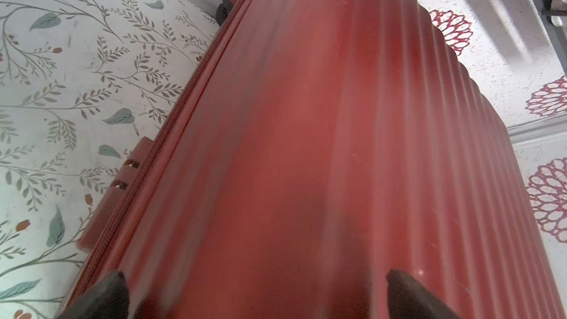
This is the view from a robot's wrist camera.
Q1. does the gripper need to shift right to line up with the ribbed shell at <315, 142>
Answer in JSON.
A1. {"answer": true}

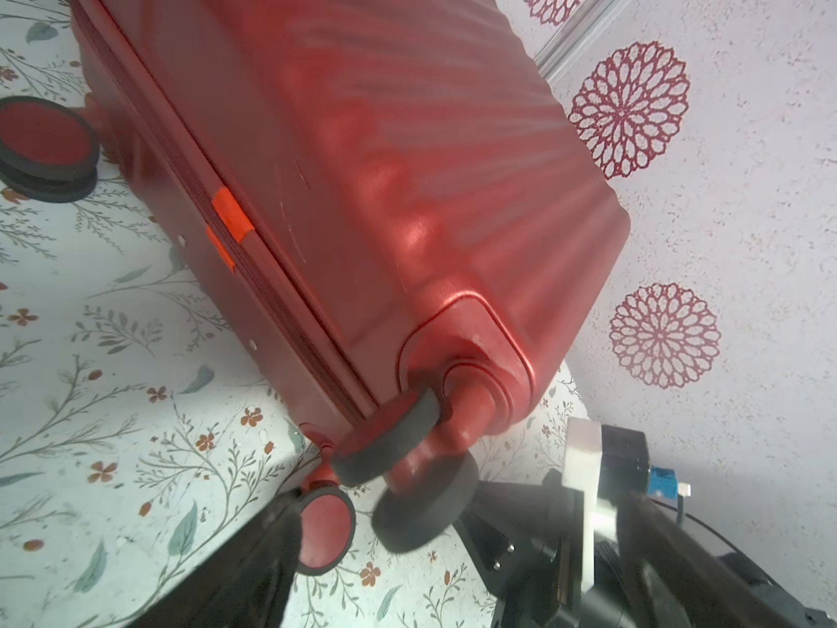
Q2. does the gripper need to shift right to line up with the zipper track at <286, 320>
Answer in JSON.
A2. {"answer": false}

